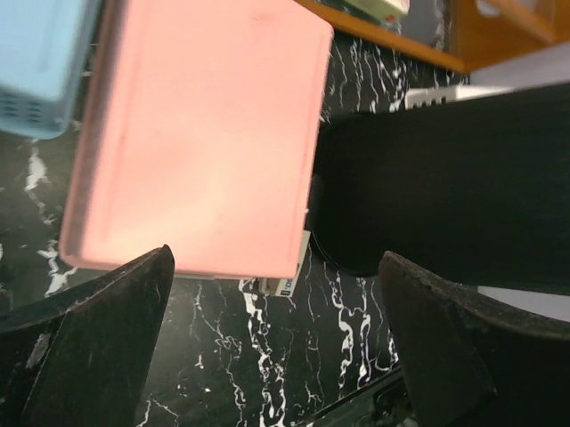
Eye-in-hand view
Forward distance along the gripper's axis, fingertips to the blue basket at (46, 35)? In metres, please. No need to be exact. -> Around 0.15 m to go.
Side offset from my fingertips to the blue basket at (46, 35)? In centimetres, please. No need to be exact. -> Should be 15 cm to the left.
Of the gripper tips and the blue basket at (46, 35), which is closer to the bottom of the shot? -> The gripper tips are closer to the bottom edge than the blue basket at (46, 35).
